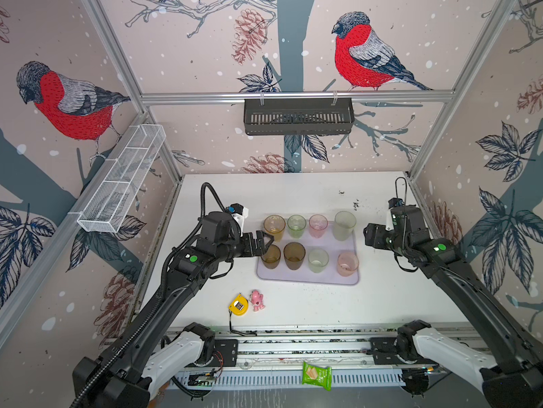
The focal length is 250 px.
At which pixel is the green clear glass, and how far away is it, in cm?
(296, 224), 100.2 cm
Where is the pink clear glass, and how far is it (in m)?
(318, 224), 1.019 m
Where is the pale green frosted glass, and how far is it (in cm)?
(344, 221), 93.1 cm
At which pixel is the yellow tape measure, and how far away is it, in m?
(238, 305), 0.816 m
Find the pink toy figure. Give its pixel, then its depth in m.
(256, 298), 0.830 m
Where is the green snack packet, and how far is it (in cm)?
(311, 372), 69.6 cm
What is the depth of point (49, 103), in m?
0.609
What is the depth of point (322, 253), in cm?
88.8
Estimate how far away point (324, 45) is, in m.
0.849
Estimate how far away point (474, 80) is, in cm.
87.2
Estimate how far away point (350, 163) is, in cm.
121.2
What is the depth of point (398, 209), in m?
0.603
